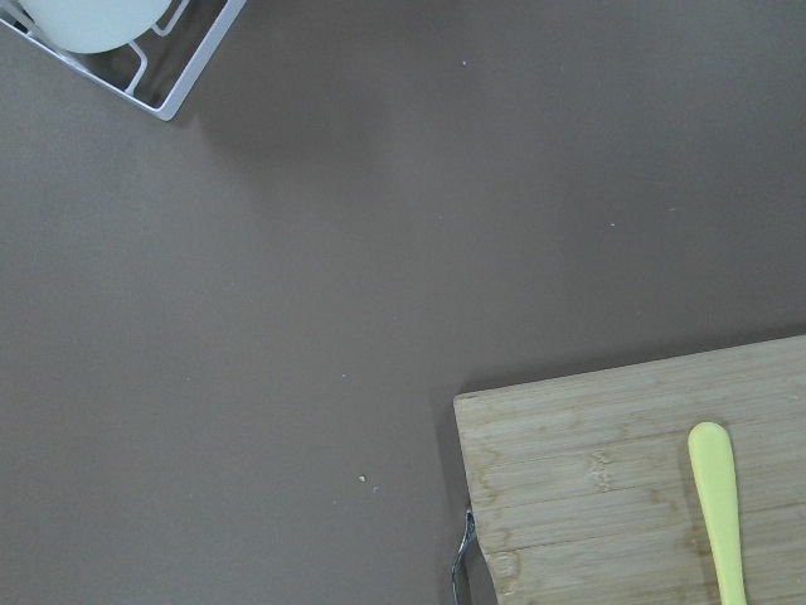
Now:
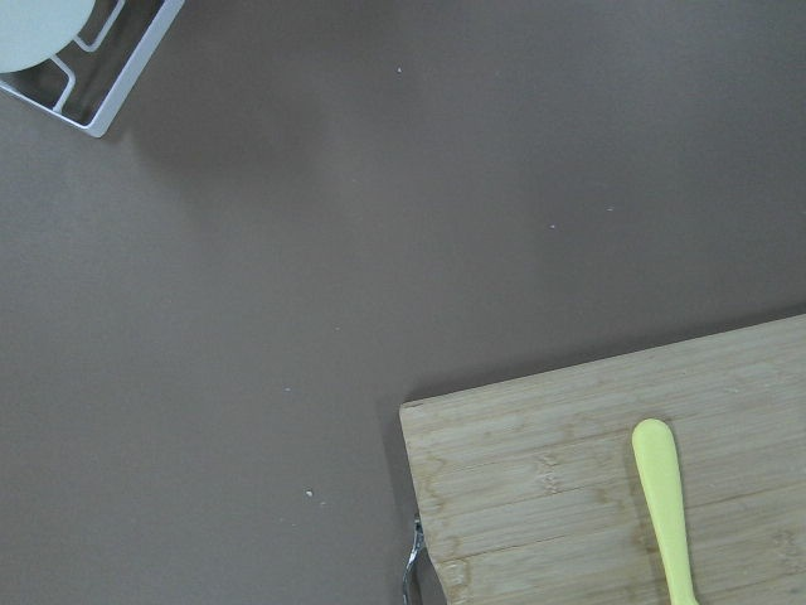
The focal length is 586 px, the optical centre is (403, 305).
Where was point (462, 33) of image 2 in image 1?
[529, 27]
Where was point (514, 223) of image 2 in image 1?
[575, 219]
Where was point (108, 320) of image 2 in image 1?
[173, 302]
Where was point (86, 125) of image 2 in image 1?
[156, 108]
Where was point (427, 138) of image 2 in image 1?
[490, 131]
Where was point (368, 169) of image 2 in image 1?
[430, 161]
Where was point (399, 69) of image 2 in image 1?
[465, 63]
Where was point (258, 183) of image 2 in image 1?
[322, 172]
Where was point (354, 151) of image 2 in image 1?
[417, 143]
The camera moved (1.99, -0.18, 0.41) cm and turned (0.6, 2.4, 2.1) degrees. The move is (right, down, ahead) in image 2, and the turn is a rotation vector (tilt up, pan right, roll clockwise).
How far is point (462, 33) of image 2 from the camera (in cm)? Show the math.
In image 1: (529, 27)
Lens distortion: small
With the camera's turn undone = (529, 27) rotated by (-0.6, -2.4, -2.1) degrees = (493, 33)
Disparity in x = 493 − 462 = 31 px
Pixels from centre = 493 − 403 = 90 px
Depth = (focal length × move right − pixels from centre × move ahead) ÷ disparity = (586 × 1.99 − 90 × 0.41) ÷ 31 = (1166.14 − 36.9) ÷ 31 = 1129.24 ÷ 31 = 36.4 cm
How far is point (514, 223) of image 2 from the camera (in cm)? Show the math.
In image 1: (575, 219)
Lens distortion: small
With the camera's turn undone = (575, 219) rotated by (-0.6, -2.4, -2.1) degrees = (545, 220)
Disparity in x = 545 − 514 = 31 px
Pixels from centre = 545 − 403 = 142 px
Depth = (focal length × move right − pixels from centre × move ahead) ÷ disparity = (586 × 1.99 − 142 × 0.41) ÷ 31 = (1166.14 − 58.22) ÷ 31 = 1107.92 ÷ 31 = 35.7 cm
